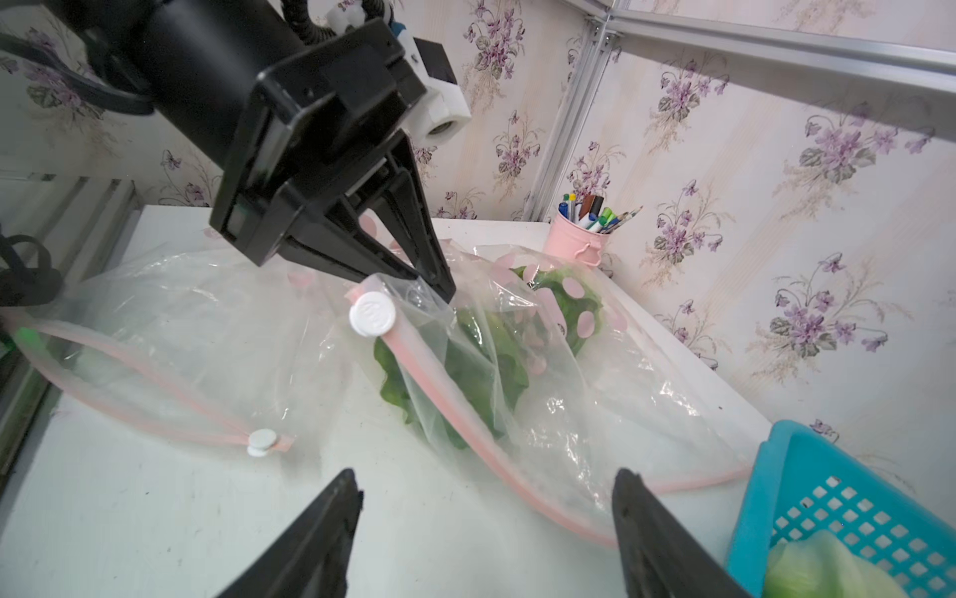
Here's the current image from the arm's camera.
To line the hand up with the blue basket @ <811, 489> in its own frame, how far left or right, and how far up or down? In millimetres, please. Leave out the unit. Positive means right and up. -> +286, -182
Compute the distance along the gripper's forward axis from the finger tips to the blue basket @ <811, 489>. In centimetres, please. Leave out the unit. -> 13.1
